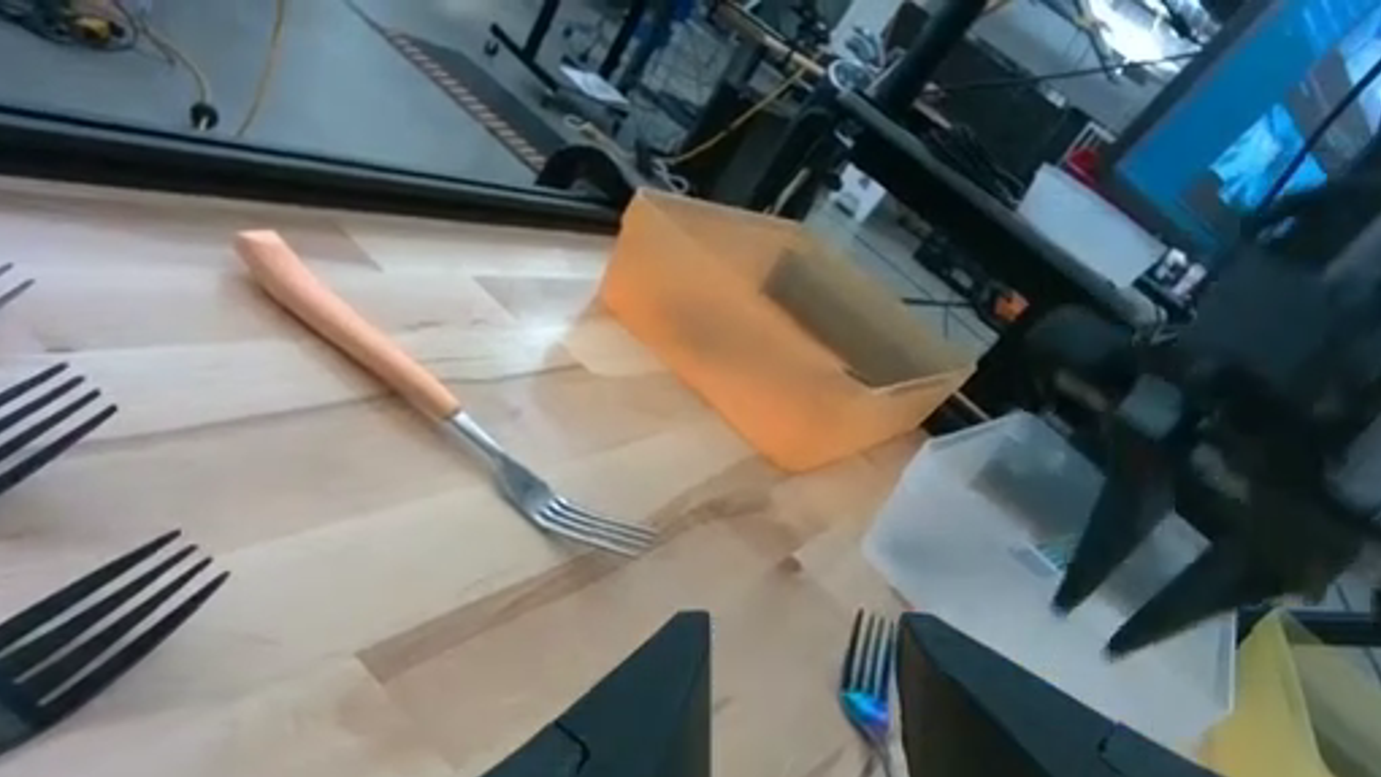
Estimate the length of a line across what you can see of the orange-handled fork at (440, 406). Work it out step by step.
True size ≈ 19.4 cm
Edges: (235, 243), (625, 553)
Apparent size = sqrt((625 - 235)^2 + (553 - 243)^2) = 498 px
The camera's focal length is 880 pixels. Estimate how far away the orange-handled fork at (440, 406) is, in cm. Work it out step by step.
Depth = focal length * true size / apparent size = 880 * 19.4 / 498 = 34.3 cm
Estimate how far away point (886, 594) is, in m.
0.443
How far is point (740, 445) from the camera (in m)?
0.479
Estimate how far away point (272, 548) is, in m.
0.250
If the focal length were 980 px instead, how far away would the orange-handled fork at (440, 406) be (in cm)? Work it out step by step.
Depth = focal length * true size / apparent size = 980 * 19.4 / 498 = 38.2 cm
